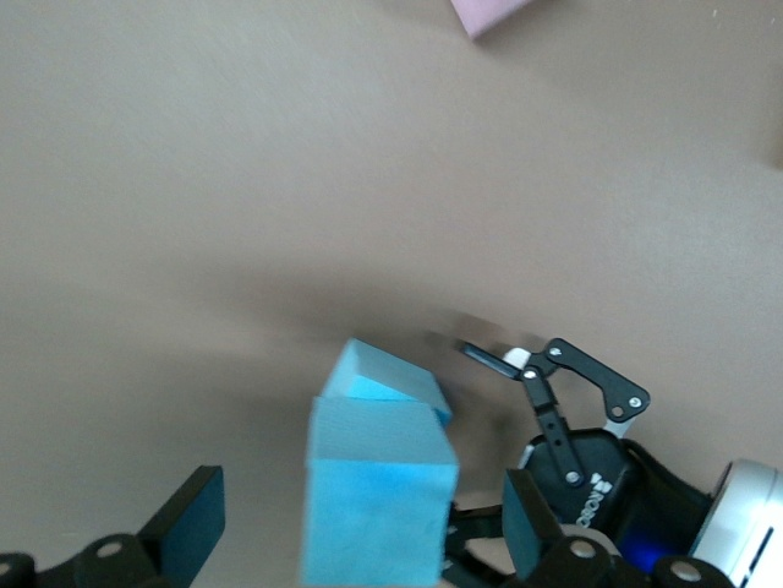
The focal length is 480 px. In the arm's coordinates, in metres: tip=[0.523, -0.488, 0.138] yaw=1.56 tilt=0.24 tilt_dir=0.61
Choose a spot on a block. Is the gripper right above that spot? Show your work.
Block: at (382, 459)
Where the gripper would land: (345, 332)
Error right in the image: about 0.008 m
Error up in the image: about -0.011 m
Image right, in the arm's axes = (cos(yaw), sin(yaw)) = (cos(1.56), sin(1.56)) = (0.011, 1.000)
Image up, in the arm's axes = (-sin(yaw), cos(yaw)) = (-1.000, 0.011)
Move = error right * image right + error up * image up = 0.008 * (0.011, 1.000) + (-0.011) * (-1.000, 0.011) = (0.011, 0.008) m
Goal = tip + move = (0.523, -0.488) + (0.011, 0.008) = (0.534, -0.480) m
Distance to move = sqrt(0.011^2 + 0.008^2) = 0.014 m
Lined up (within 0.02 m)? 0.014 < 0.02, so yes
